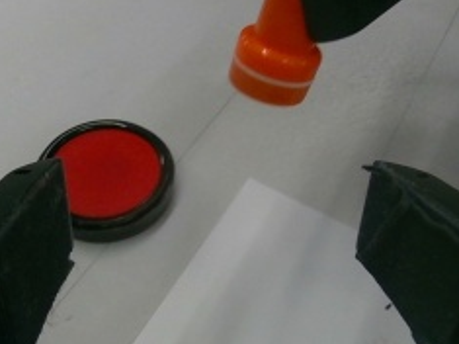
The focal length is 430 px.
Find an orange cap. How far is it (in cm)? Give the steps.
Position in the image: (278, 57)
Endpoints: (242, 31), (319, 64)
Apparent size = √((319 - 242)² + (64 - 31)²) = 84 px
Physical size ≈ 2.4 cm
Depth = focal length × physical size / apparent size = 430 × 2.4 / 84 = 12.3 cm
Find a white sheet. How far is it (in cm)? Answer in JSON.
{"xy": [274, 335], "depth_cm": 17.8}
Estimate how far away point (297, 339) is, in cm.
17.7
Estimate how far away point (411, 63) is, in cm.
27.6
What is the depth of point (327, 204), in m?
0.215
